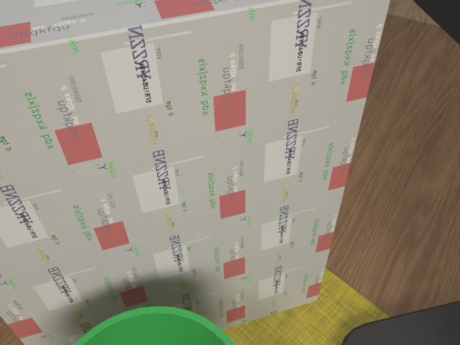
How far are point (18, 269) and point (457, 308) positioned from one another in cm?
24.7

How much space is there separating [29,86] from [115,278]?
10.8cm

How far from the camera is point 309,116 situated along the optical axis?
0.18 metres

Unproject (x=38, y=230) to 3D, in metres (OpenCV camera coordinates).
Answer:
(-0.072, 0.022, 0.175)

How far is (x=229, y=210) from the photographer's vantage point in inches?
7.99

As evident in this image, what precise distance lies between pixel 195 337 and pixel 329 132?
10.4 centimetres

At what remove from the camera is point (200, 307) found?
0.26m

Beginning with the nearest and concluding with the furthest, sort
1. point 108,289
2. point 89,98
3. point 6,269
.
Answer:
point 89,98 < point 6,269 < point 108,289

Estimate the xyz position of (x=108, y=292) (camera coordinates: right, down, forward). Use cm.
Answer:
(-5.7, 5.7, 21.9)

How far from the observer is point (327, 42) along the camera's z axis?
0.506ft

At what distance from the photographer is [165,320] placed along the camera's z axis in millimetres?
194

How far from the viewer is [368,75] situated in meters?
0.17

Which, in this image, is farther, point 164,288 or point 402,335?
point 402,335

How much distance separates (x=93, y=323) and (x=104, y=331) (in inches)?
2.05

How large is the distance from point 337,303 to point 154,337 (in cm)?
13.7

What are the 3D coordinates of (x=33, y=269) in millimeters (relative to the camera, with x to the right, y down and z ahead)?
(-81, 40, 191)

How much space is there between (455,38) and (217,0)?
154mm

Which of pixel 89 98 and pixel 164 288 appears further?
pixel 164 288

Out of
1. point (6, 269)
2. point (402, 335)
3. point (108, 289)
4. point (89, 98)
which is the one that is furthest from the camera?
point (402, 335)

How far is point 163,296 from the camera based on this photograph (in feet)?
0.78

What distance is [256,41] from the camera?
145 mm

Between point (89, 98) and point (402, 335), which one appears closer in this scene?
point (89, 98)

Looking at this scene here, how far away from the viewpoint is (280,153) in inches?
7.34
